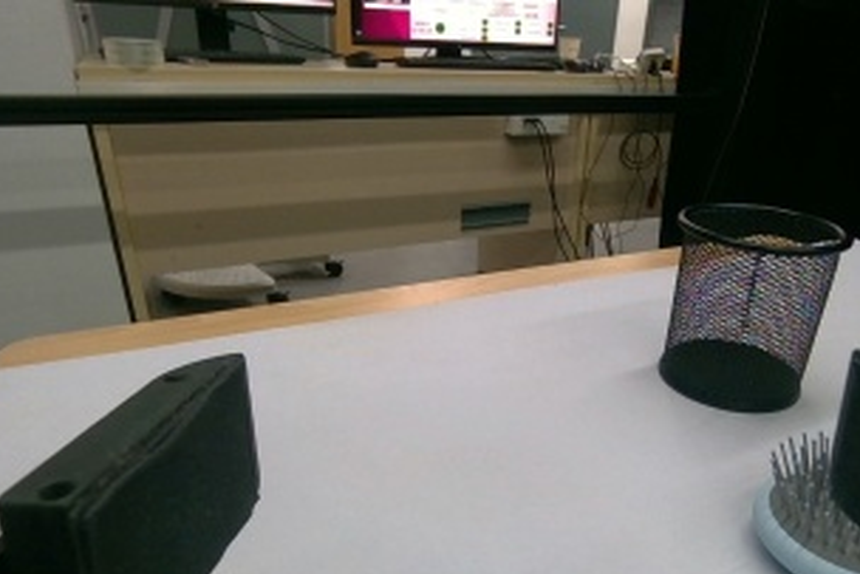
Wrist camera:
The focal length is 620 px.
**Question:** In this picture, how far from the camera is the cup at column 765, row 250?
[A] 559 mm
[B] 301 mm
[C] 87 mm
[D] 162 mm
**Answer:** B

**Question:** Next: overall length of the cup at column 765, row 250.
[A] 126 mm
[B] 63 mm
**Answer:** A

